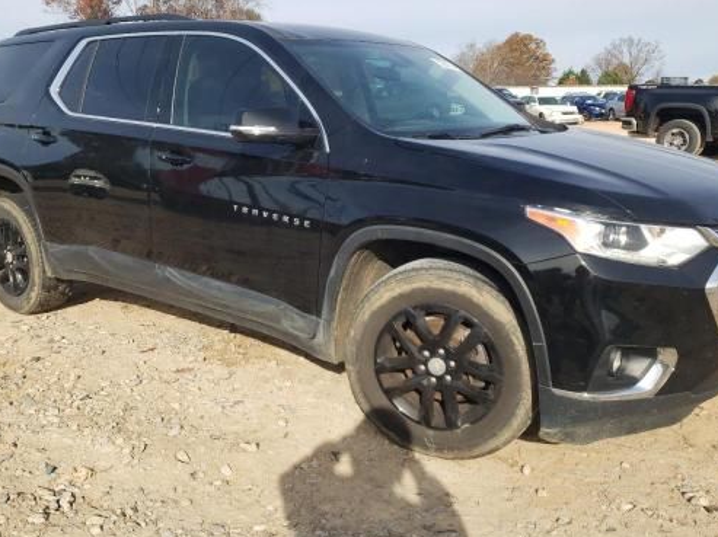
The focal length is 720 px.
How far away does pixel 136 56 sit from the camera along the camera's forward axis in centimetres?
395

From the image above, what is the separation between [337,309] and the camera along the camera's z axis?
3.18m

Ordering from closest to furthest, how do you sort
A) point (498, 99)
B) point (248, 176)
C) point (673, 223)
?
point (673, 223)
point (248, 176)
point (498, 99)

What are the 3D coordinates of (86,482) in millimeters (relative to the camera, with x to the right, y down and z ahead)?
(-1073, 843, 2849)

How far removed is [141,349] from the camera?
4224 mm

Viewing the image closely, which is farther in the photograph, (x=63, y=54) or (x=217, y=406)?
(x=63, y=54)

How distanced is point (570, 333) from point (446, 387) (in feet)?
1.93

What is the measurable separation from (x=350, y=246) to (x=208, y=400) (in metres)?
1.17

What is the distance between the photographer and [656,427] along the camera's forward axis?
274 centimetres

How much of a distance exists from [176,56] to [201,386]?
173 centimetres

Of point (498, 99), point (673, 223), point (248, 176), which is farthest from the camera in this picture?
point (498, 99)

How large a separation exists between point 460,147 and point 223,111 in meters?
1.26

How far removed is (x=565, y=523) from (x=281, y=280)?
5.15ft

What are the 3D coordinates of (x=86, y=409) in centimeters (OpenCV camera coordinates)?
(-131, 68, 347)

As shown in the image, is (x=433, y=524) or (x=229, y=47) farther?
(x=229, y=47)

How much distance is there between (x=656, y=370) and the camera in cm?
259

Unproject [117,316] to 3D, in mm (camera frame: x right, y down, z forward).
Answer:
(-1617, 320, 4809)

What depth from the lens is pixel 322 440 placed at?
3.20 m

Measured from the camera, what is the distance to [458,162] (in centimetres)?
280

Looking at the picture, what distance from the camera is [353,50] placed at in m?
3.72

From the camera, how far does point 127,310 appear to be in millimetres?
4933

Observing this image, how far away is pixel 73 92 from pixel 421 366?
271 cm

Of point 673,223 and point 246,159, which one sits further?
point 246,159
